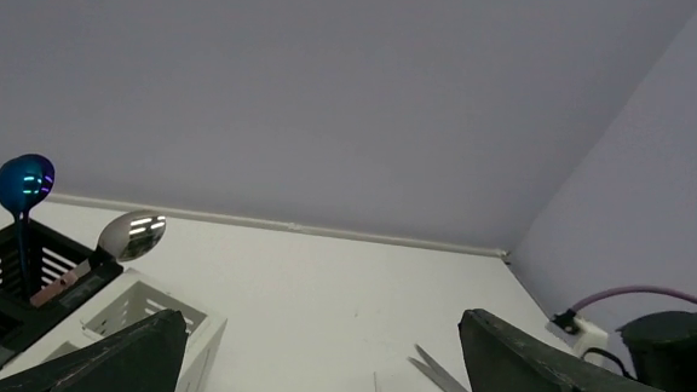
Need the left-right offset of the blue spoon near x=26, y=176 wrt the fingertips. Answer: left by 27.8 cm
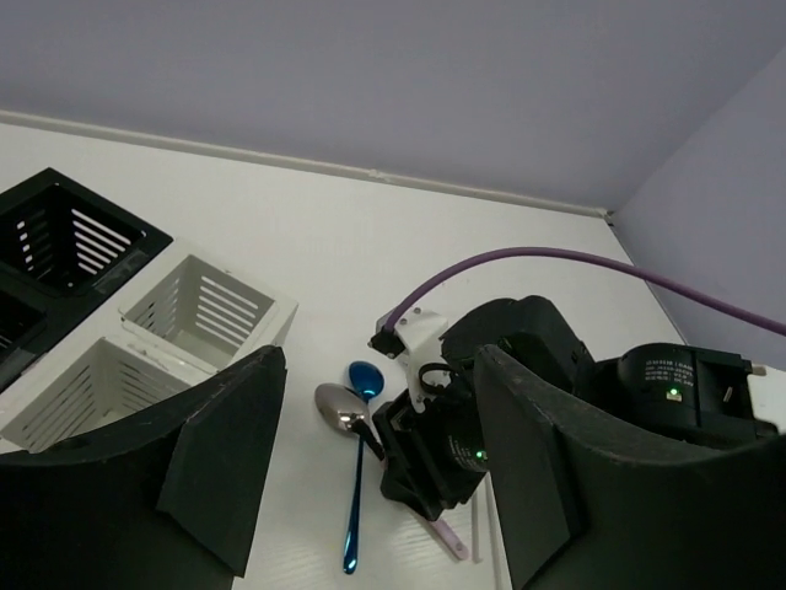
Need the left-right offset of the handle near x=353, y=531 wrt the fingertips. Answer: left by 3.1 cm
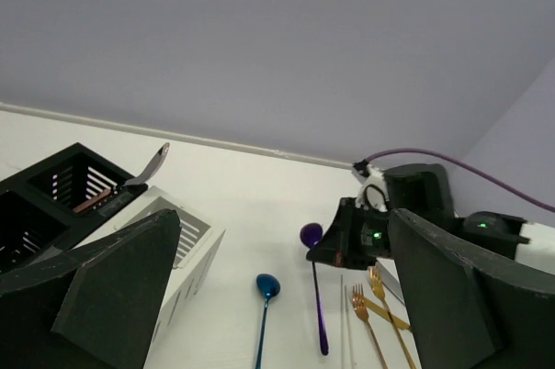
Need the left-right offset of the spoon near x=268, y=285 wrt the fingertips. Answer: left by 3.6 cm
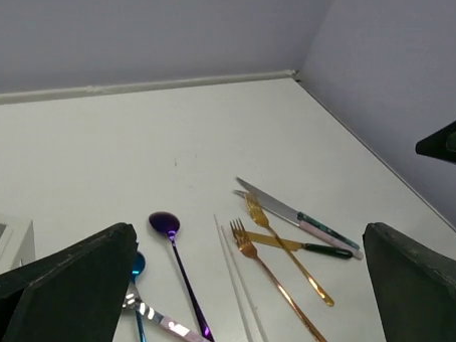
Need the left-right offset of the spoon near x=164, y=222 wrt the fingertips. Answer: left by 12.9 cm
